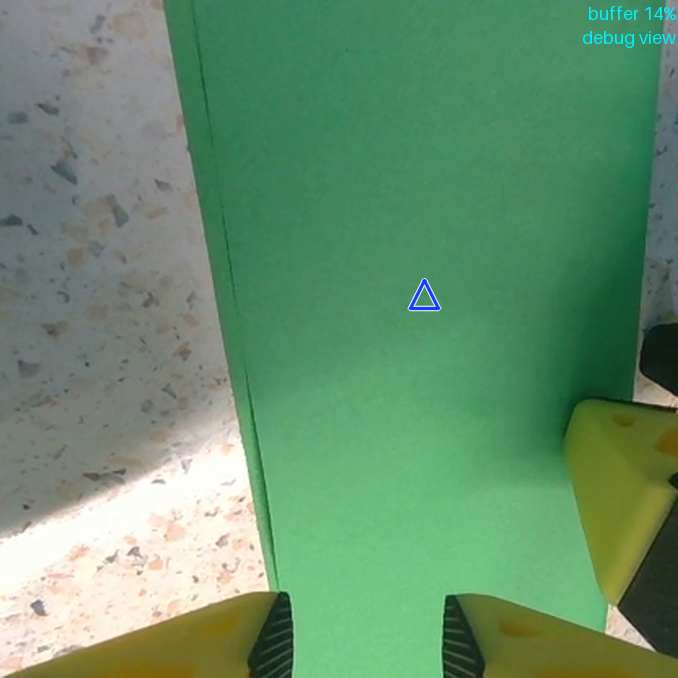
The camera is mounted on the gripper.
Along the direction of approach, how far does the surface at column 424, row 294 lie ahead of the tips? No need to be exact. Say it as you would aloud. Fifty-six millimetres.
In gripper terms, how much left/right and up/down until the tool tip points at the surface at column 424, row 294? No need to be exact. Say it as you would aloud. Eleven millimetres to the right, thirty-two millimetres up.
